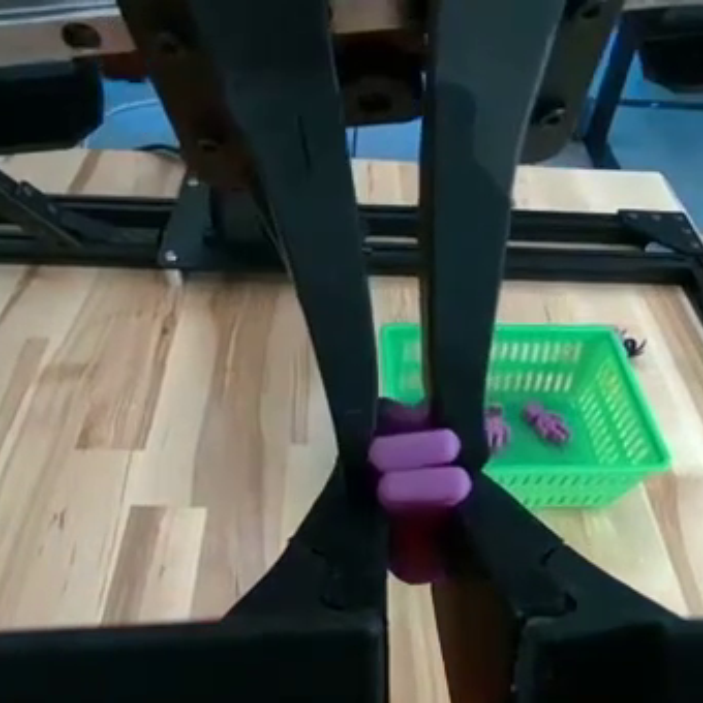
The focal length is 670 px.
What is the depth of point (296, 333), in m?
0.495
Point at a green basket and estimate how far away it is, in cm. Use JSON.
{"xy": [559, 364], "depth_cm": 45.2}
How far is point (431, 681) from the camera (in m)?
0.328
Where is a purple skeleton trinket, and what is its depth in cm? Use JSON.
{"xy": [548, 424], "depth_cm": 43.8}
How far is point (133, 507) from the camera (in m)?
0.386
